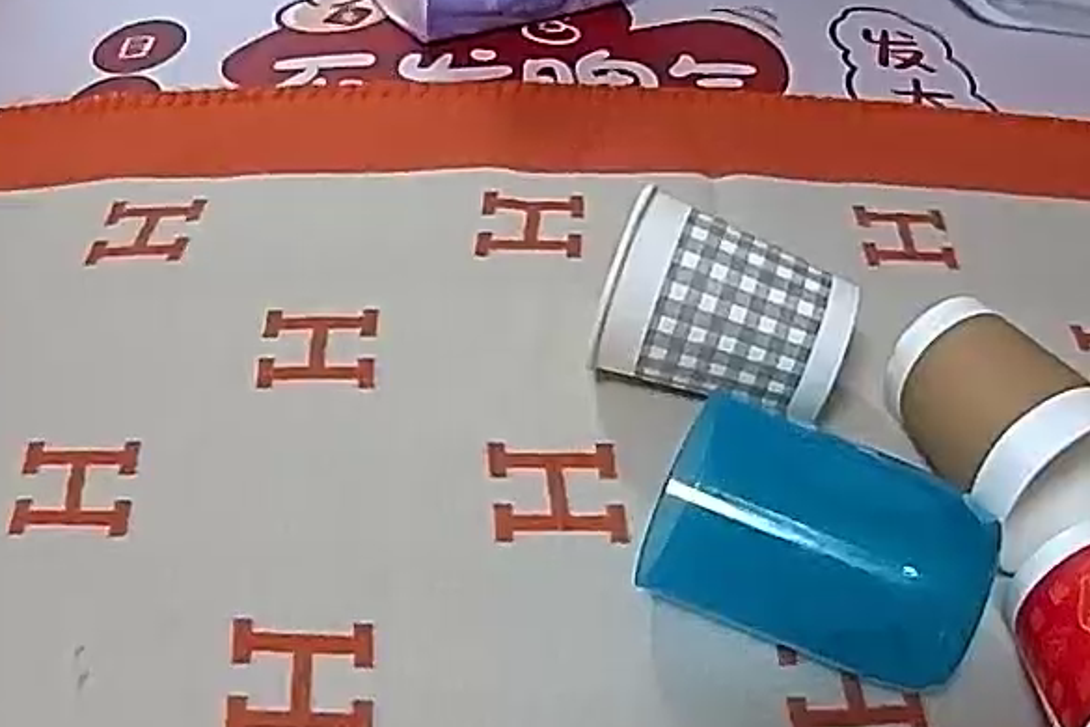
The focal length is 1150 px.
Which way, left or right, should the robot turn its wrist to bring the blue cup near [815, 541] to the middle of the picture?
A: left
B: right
B
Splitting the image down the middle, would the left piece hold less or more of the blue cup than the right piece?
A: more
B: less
B
